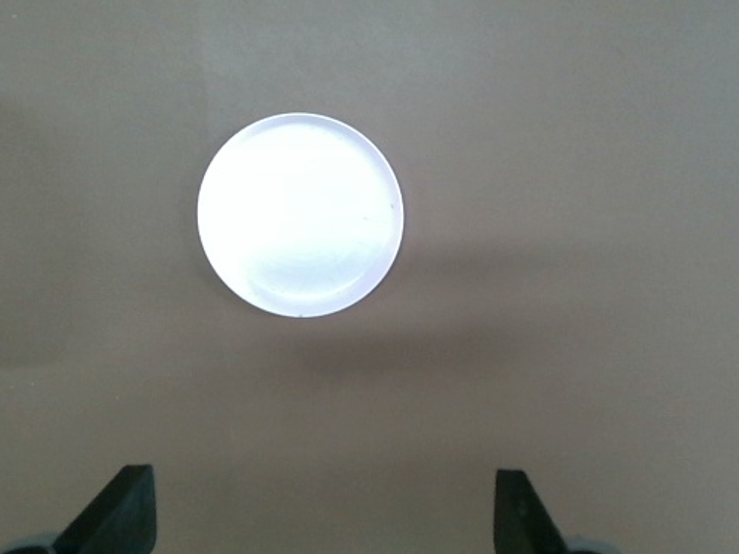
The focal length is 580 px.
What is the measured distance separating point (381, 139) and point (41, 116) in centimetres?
30.5

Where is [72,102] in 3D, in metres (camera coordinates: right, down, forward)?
(-0.264, -0.155, 0.511)

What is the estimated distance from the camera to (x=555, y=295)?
1.837ft

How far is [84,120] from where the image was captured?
51.5cm

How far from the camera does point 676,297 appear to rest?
56.3 cm

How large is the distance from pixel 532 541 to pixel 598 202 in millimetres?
478

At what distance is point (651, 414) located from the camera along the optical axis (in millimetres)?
590

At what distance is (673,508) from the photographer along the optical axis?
615 millimetres

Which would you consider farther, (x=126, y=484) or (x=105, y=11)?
(x=105, y=11)

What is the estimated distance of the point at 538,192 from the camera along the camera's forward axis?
1.765 ft

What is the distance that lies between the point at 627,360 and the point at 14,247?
60.1 centimetres

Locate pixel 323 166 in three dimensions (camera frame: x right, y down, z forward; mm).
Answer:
(-42, -100, 526)

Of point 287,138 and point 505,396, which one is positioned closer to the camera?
point 287,138

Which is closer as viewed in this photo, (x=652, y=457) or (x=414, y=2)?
(x=414, y=2)

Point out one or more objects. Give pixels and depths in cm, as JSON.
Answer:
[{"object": "pink plate", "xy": [302, 213], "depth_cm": 53.5}]

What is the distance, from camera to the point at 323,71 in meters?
0.510

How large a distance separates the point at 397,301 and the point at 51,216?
33.2 cm

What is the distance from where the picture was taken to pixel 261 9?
1.631ft
